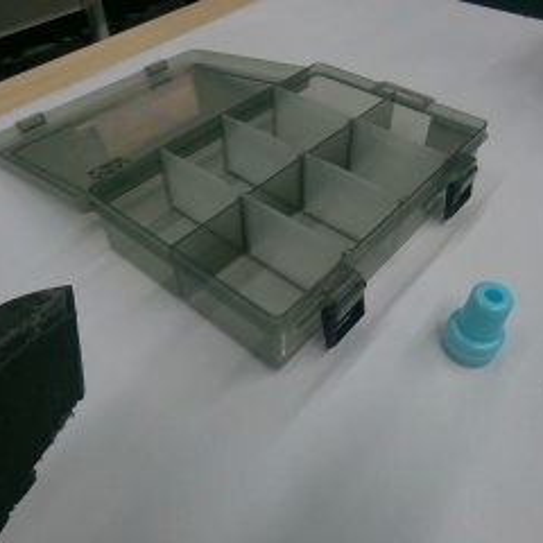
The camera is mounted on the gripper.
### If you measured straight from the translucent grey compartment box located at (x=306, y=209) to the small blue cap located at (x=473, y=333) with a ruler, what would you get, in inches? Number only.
4.8

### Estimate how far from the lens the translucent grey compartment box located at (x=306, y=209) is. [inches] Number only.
11.5

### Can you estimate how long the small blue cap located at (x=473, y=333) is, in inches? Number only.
1.6

